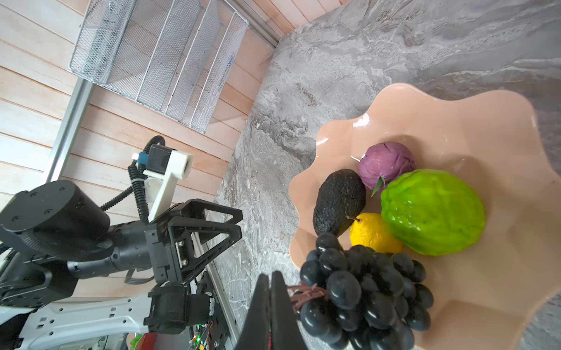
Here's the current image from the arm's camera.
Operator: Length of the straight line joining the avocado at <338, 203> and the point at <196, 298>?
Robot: ~42.7 centimeters.
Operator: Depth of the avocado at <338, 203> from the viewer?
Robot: ~23.6 centimeters.
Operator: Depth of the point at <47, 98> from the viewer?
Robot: ~49.5 centimeters.
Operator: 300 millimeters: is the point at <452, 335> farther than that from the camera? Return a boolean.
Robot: False
